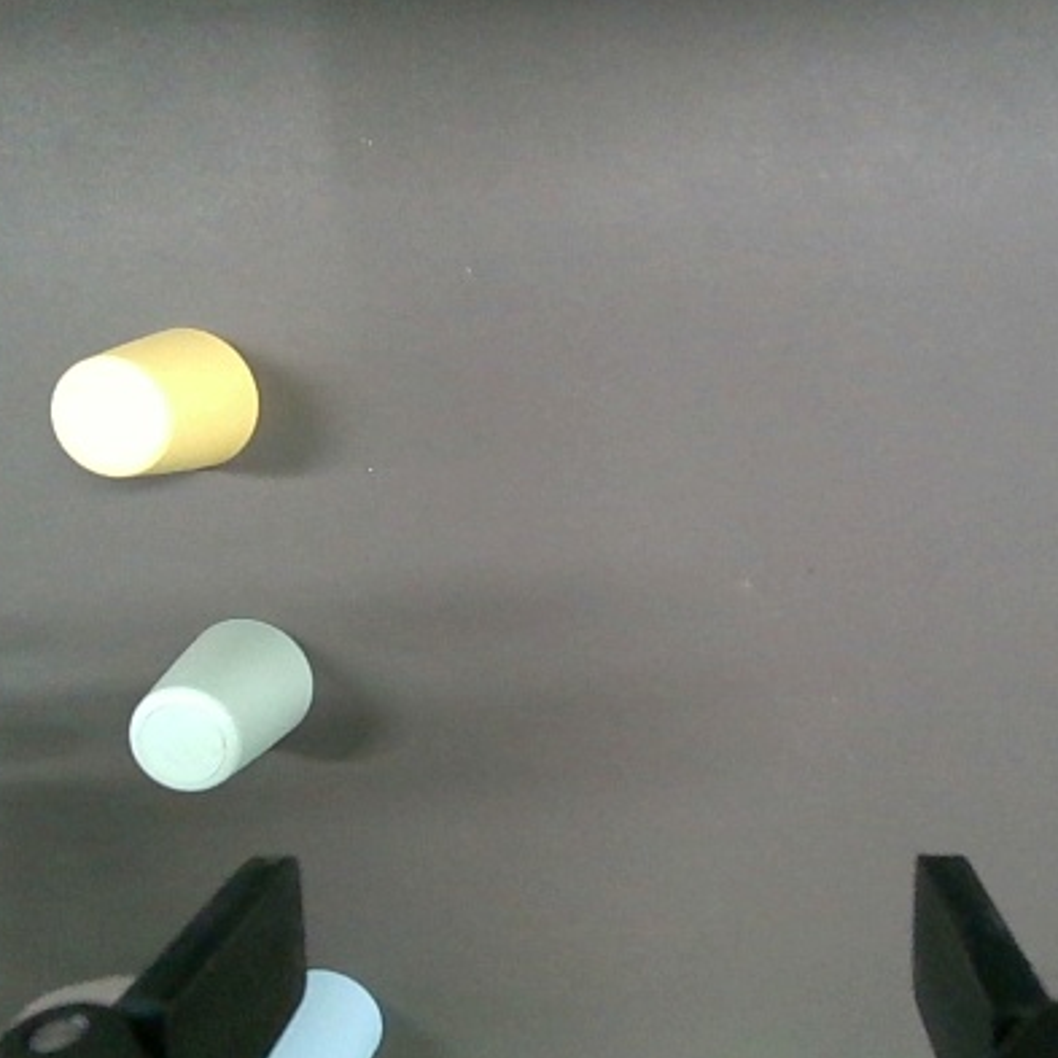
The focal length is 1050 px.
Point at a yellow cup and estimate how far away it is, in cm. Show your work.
Pixel: (168, 402)
Endpoints: (51, 418), (256, 388)
Span in the image = sqrt((256 - 51)^2 + (418 - 388)^2) = 207 px
Physical span: about 10.3 cm
Distance = focal length * physical span / span in the image = 1050 * 10.3 / 207 = 52.2 cm
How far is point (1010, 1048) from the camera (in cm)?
10.5
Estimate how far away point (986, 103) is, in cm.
53.0
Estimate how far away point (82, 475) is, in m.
0.573
